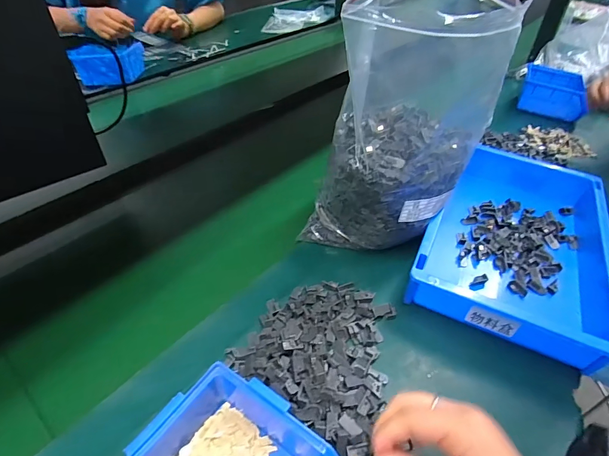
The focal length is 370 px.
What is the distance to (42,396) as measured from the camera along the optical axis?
373 mm

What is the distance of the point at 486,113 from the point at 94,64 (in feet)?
2.826

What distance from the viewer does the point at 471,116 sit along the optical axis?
42.1 cm

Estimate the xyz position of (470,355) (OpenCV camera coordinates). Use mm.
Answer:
(181, 139, 394)

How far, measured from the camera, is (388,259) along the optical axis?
46.8 cm

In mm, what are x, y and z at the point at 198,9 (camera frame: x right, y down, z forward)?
(-353, -736, 1243)

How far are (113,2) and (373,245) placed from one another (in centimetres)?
113.1

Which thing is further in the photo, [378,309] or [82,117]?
[82,117]

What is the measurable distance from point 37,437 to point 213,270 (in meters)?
0.226

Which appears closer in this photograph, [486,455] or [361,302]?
[486,455]

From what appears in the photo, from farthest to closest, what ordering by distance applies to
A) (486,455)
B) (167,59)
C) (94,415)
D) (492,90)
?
1. (167,59)
2. (492,90)
3. (94,415)
4. (486,455)

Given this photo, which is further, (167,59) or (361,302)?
(167,59)

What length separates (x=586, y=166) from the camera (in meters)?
0.667

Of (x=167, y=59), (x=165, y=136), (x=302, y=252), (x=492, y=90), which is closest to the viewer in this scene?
(x=492, y=90)

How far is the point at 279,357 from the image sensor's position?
363mm

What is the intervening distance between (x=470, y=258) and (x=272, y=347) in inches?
10.99

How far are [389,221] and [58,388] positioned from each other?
1.239 ft

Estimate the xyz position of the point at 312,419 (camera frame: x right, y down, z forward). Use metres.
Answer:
(0.008, 0.166, 0.323)

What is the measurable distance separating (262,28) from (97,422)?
1239 millimetres

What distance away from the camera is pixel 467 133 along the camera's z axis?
1.414 ft

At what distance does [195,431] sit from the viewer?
331 millimetres

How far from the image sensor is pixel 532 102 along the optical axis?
2.555 feet

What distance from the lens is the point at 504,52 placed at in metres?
0.362
